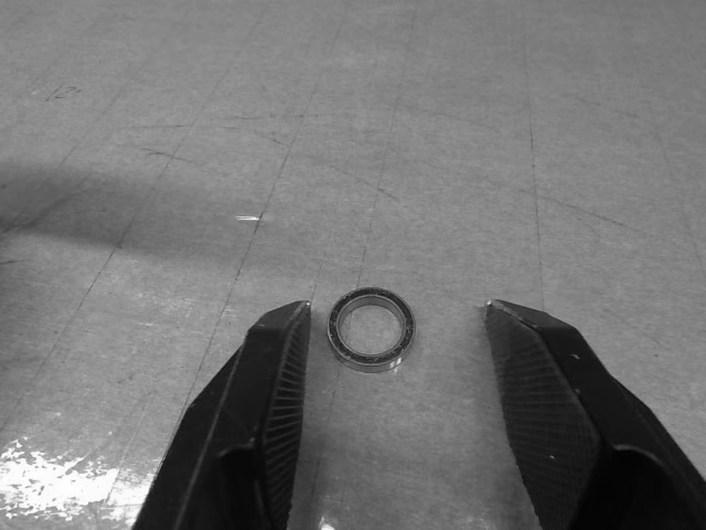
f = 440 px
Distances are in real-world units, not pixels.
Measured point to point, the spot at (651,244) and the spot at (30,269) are 7 inches apart.
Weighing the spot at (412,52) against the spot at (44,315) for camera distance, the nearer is the spot at (44,315).
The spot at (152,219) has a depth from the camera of 5 inches.
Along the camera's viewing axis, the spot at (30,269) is 5 inches out.
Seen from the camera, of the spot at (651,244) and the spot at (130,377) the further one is the spot at (651,244).
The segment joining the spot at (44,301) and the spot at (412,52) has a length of 6 inches.
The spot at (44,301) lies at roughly 4 inches from the camera.
